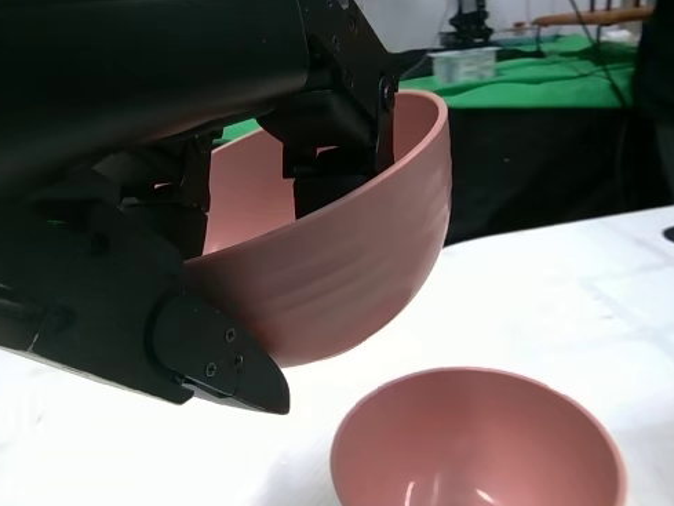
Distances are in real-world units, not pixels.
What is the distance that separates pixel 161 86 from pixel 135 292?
4.3 cm

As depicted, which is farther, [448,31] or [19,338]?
[448,31]

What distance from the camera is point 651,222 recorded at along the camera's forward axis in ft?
1.86

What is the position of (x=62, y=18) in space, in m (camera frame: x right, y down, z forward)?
(-0.031, -0.026, 0.058)

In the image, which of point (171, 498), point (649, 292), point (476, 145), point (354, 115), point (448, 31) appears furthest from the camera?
point (448, 31)

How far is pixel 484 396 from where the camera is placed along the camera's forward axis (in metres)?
0.29

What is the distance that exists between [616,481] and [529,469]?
62 mm

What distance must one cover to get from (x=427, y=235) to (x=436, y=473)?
18.4 centimetres

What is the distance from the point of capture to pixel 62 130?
61 mm

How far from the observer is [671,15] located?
0.76 meters

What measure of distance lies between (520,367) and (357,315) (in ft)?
0.89

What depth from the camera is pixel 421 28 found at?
142.3 centimetres

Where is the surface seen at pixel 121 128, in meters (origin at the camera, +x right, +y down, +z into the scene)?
(-0.027, -0.016, 0.067)

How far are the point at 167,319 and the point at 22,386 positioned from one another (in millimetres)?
390

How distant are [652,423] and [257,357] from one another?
0.28 m

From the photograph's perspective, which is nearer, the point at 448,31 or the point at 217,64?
the point at 217,64

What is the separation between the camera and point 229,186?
21.4cm

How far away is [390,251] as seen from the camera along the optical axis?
0.13m

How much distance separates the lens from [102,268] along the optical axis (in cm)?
9.2

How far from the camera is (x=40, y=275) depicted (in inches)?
3.24

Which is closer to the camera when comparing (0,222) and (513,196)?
(0,222)

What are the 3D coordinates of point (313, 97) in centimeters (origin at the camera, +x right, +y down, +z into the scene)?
(-0.5, -3.3, 11.4)

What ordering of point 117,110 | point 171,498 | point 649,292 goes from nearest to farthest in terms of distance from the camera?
1. point 117,110
2. point 171,498
3. point 649,292
